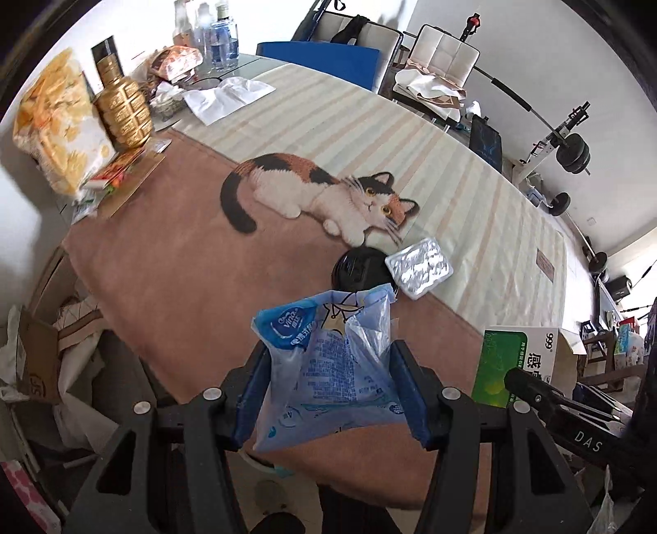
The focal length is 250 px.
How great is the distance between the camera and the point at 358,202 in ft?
1.320

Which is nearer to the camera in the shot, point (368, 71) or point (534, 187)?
point (368, 71)

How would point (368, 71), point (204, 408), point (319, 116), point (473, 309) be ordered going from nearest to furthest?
point (204, 408) < point (473, 309) < point (319, 116) < point (368, 71)

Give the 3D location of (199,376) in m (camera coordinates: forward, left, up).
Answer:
(0.275, 0.165, -0.125)

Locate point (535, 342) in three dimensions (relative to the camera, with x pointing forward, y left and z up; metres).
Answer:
(0.153, -0.174, -0.054)

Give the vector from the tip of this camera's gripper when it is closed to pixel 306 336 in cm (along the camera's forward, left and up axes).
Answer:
(-2.5, 0.9, 1.0)

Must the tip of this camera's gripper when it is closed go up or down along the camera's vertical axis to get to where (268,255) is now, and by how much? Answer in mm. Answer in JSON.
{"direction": "up", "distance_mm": 67}

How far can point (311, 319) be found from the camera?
0.358ft

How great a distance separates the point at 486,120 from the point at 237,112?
2.253 metres

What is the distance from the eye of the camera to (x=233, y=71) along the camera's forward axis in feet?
1.555

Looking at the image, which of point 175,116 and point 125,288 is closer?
point 125,288

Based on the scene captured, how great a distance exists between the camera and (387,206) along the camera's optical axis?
16.08 inches

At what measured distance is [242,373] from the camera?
0.280ft

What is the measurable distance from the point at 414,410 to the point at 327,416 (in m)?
0.044

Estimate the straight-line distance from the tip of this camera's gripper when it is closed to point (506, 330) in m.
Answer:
0.177

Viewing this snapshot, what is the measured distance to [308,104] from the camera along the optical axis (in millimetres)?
484

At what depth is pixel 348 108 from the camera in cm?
49.7

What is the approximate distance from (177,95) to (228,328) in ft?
1.787

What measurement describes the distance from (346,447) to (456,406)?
27.4 centimetres

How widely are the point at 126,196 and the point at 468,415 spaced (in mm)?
515

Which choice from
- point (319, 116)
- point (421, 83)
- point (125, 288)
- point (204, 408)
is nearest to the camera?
point (204, 408)

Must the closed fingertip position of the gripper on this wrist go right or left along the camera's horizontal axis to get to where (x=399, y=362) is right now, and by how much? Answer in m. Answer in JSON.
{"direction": "right", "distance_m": 0.029}

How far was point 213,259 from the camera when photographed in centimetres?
32.9

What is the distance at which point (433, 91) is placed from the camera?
3.727 feet

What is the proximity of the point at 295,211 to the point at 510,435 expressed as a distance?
37.5 centimetres

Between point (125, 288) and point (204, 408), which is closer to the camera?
point (204, 408)

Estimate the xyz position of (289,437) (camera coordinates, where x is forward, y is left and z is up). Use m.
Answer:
(0.097, 0.018, -0.072)
